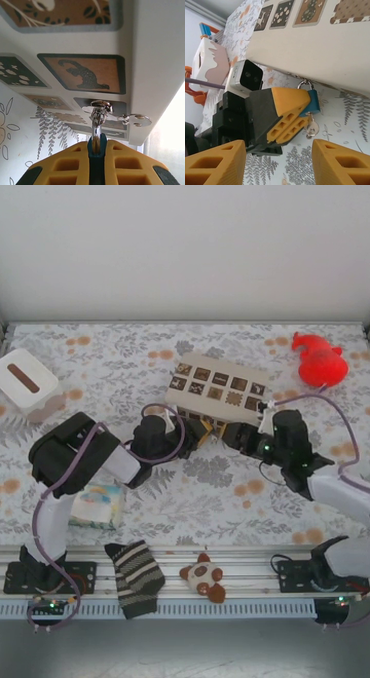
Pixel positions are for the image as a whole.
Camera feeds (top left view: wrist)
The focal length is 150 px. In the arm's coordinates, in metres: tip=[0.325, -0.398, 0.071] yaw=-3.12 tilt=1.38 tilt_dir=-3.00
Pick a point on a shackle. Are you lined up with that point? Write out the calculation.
Shackle: at (95, 128)
Where the gripper would land if lowered straight down: (25, 140)
Gap right in the picture ≈ -0.007 m (measured parallel to the ground, though from here the point appears right of the landing spot)
Gap up in the picture ≈ 0.019 m
Picture right, in the arm's axes = (cos(yaw), sin(yaw)) = (cos(-3.12), sin(-3.12)) = (-1.000, -0.022)
Picture up, in the arm's axes = (-sin(yaw), cos(yaw)) = (0.022, -1.000)
Move = gap right × picture right + gap up × picture up = -0.007 × (-1.000, -0.022) + 0.019 × (0.022, -1.000) = (0.007, -0.019) m
New position = tip + move = (0.325, -0.398) + (0.007, -0.019) = (0.332, -0.417) m
Length of the move = √(0.007² + (-0.019)²) = 0.02025 m
Lined up (within 0.02 m)? 0.02025 ≥ 0.02, so no
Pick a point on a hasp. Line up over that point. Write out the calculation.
Hasp: at (101, 105)
Where the gripper would land if lowered straight down: (25, 140)
Gap right in the picture ≈ -0.001 m
Gap up in the picture ≈ 0.030 m
Picture right, in the arm's axes = (cos(yaw), sin(yaw)) = (cos(-3.12), sin(-3.12)) = (-1.000, -0.022)
Picture up, in the arm's axes = (-sin(yaw), cos(yaw)) = (0.022, -1.000)
Move = gap right × picture right + gap up × picture up = -0.001 × (-1.000, -0.022) + 0.030 × (0.022, -1.000) = (0.002, -0.030) m
New position = tip + move = (0.325, -0.398) + (0.002, -0.030) = (0.327, -0.428) m
Length of the move = √(0.002² + (-0.030)²) = 0.030 m
Lined up before the move (within 0.02 m)? 0.030 ≥ 0.02, so no
